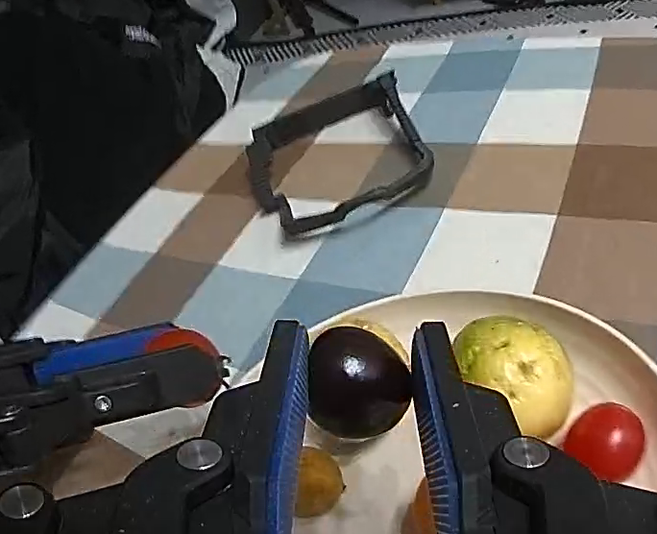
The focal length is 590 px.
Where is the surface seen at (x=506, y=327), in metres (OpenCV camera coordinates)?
(0.061, 0.022, 0.198)

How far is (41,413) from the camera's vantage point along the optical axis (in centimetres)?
14.4

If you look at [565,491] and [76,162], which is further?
[76,162]

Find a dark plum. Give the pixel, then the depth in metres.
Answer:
(359, 383), 0.123 metres

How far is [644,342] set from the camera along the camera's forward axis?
0.223 metres

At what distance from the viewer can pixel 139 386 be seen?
0.568 feet

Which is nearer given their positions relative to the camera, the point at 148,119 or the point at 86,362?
the point at 86,362

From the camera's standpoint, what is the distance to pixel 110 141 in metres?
0.700

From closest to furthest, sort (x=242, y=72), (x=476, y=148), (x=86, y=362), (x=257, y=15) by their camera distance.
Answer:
(x=86, y=362) < (x=476, y=148) < (x=242, y=72) < (x=257, y=15)

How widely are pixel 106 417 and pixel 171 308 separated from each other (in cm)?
19.2

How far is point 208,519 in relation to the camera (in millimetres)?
76

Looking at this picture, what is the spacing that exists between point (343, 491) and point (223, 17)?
0.927 metres

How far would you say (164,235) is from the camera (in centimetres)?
42.0

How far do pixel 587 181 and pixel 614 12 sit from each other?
4.349 feet

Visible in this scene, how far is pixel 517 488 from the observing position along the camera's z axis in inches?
3.01

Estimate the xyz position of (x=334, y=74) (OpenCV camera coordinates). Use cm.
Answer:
(0.5, -17.3, 51.3)

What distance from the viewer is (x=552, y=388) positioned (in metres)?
0.184

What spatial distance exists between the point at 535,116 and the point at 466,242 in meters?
0.120
